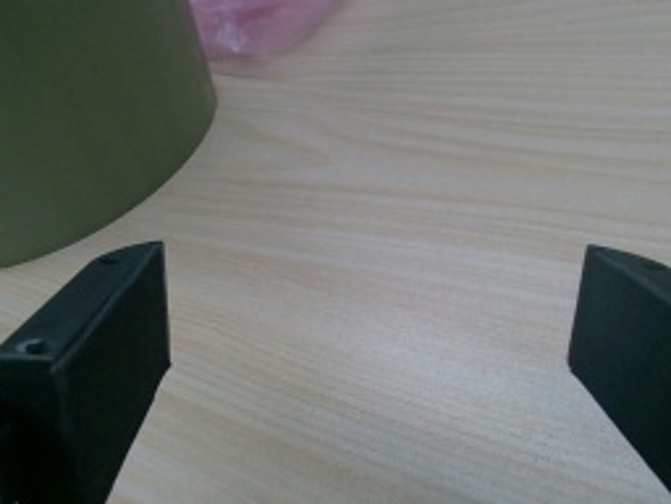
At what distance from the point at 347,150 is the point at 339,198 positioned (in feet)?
0.09

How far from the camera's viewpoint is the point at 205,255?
0.634ft

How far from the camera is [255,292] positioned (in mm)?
177

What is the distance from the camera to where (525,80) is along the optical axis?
223 mm

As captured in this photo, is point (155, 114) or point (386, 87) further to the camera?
point (386, 87)

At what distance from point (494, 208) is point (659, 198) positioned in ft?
0.15

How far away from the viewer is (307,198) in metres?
0.20

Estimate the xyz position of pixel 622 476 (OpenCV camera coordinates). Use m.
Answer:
(0.059, 0.046, 0.120)

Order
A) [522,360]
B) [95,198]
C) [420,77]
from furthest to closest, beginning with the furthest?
[420,77], [95,198], [522,360]

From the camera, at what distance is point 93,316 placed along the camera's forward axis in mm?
72

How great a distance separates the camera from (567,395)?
134mm

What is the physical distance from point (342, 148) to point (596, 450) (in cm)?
13.6

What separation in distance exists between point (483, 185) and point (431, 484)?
9.9 centimetres

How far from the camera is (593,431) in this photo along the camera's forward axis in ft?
0.42

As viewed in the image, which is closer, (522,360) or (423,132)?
(522,360)

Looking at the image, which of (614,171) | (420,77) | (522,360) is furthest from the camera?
(420,77)

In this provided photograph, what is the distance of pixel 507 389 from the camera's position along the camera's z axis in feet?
0.45

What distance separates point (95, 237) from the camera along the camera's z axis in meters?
0.21

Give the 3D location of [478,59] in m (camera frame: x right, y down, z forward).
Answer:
(0.060, -0.082, 0.241)

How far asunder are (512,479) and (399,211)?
9.0cm

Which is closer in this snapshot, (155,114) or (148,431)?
(148,431)

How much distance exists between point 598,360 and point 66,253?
187 mm

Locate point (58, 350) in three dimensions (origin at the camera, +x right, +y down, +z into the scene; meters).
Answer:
(-0.031, 0.011, 0.064)
